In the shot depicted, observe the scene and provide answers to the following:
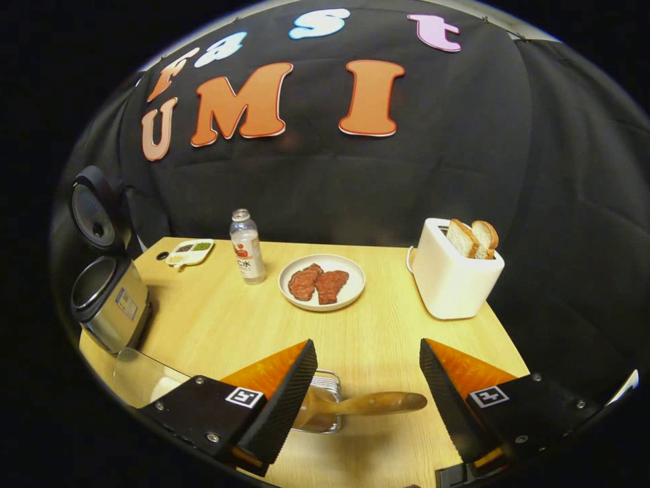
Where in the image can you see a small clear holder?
(326, 383)

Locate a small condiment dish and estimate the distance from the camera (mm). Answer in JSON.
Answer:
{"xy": [188, 252], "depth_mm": 621}

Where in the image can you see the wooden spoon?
(365, 404)

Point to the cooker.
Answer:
(110, 308)

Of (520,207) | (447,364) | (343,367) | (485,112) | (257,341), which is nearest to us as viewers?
(447,364)

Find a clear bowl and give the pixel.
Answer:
(139, 373)

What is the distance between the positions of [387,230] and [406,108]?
1.410 feet

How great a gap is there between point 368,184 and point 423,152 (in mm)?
191

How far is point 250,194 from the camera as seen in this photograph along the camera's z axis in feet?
2.18

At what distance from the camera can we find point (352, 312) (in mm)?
412

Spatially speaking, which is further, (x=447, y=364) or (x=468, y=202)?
(x=468, y=202)

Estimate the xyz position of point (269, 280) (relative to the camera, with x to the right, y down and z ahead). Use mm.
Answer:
(-139, 100, 517)

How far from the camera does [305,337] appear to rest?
357 millimetres

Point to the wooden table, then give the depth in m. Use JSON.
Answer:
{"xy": [224, 325], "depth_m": 0.379}

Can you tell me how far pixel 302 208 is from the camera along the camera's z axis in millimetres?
666

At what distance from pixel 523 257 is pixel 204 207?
1130 mm

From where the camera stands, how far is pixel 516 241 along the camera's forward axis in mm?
524

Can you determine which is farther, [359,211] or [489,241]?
[359,211]

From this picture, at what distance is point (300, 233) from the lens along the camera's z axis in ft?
2.35

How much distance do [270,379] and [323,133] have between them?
613 mm

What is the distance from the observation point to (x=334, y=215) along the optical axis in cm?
66.3

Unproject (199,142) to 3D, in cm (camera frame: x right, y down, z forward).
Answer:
(-44.7, -37.9, 57.4)

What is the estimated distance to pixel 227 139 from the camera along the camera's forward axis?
1.868 ft
